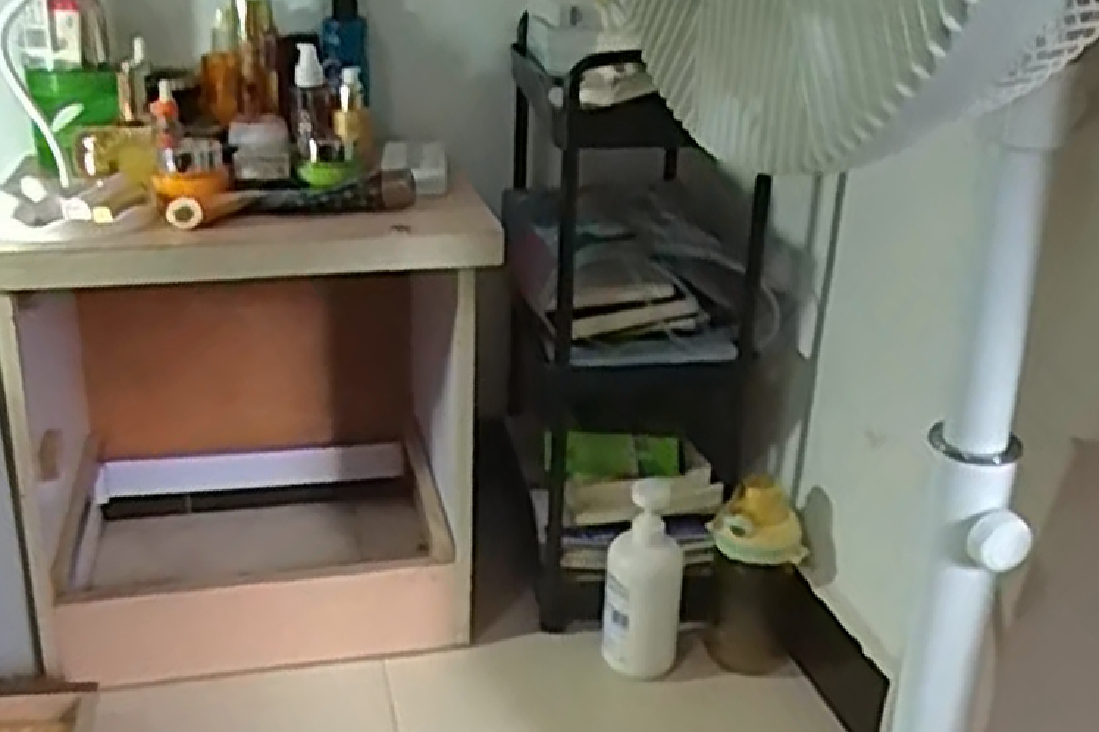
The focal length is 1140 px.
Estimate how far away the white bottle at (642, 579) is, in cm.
112.6
